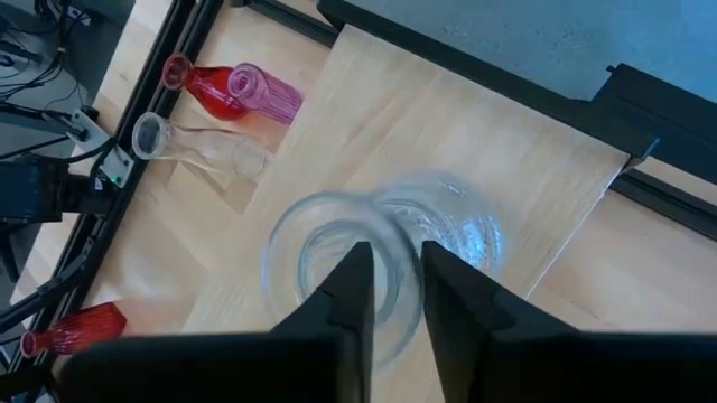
Input: I'd like the distance from the camera to the surface at x=143, y=227. [inches]
Output: around 22.1 in
Input: Which has the larger distance to the camera, the surface at x=78, y=80 or the surface at x=164, y=286?
Output: the surface at x=78, y=80
Input: What's the z-distance of the surface at x=219, y=242 from the camera, in inches?
Output: around 19.4 in
Input: Does the camera see the surface at x=102, y=272 from a shorter distance than the surface at x=382, y=133? (Y/N)
Output: N
Input: Estimate the camera's range to the surface at x=238, y=179. [inches]
Output: around 19.1 in
Input: How far are the surface at x=219, y=242 and the surface at x=143, y=227 from each other, in inches?
Output: around 6.3 in
Input: If you stretched a string from the surface at x=164, y=286 straight to the surface at x=382, y=133, how long would it be, in inches?
Output: around 17.9 in
